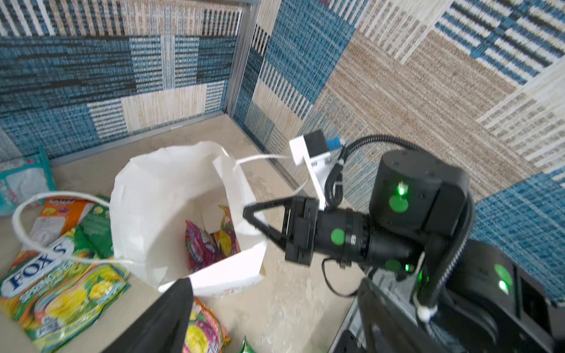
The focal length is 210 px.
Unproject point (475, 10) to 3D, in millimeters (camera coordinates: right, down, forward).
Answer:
(314, -253, 341)

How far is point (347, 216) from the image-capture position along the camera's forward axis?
0.804ft

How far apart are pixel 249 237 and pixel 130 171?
18.9 cm

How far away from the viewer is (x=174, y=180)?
30.9 centimetres

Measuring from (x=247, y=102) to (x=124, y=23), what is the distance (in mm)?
407

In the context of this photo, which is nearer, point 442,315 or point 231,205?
point 442,315

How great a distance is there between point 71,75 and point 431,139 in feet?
2.502

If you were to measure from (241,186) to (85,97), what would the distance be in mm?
451

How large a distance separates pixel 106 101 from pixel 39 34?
16.3cm

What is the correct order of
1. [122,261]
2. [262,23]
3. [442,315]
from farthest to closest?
[262,23], [122,261], [442,315]

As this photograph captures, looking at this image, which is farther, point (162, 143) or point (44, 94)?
point (162, 143)

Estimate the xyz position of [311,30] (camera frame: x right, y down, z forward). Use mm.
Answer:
(72, -346, 515)

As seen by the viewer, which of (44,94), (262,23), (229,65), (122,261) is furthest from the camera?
(229,65)

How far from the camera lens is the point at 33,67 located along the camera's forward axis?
1.155ft

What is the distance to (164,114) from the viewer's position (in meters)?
0.634

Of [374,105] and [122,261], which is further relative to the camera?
[374,105]

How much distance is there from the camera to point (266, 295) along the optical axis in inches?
19.58

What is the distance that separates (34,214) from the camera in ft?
1.299

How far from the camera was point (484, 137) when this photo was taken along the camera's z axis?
39.5cm

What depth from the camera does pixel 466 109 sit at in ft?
1.295

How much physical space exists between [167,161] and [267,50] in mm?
479

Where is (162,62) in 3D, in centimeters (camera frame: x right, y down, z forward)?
(-31.6, -28.1, 52.3)

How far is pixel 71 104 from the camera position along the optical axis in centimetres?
43.6
